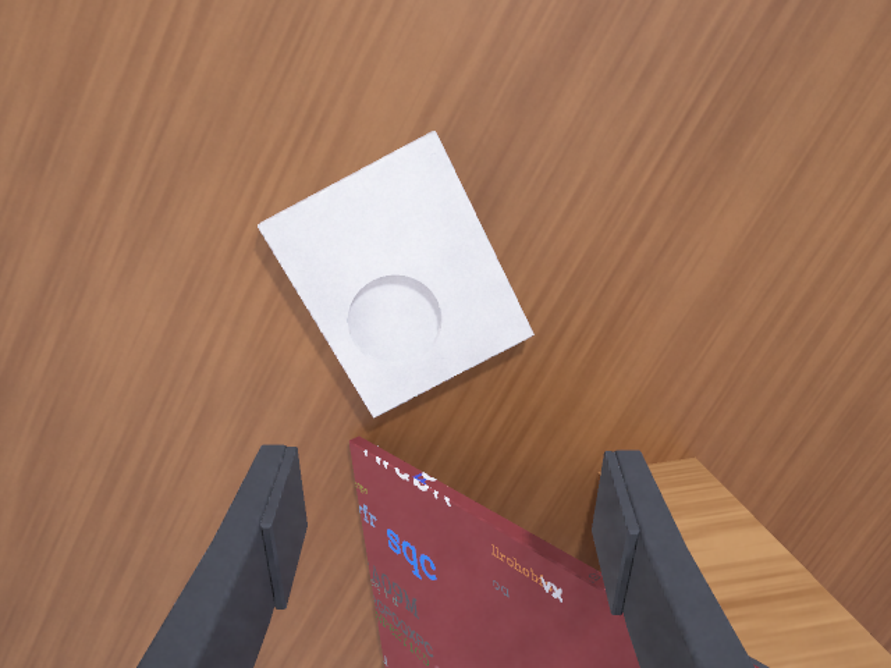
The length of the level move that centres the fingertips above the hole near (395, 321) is 15mm.
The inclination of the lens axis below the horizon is 71 degrees.
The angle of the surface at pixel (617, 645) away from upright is 33 degrees.
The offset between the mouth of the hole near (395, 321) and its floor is 4mm.
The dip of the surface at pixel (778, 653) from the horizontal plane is 90 degrees.
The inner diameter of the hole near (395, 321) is 30mm.
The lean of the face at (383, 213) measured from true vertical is 90 degrees.
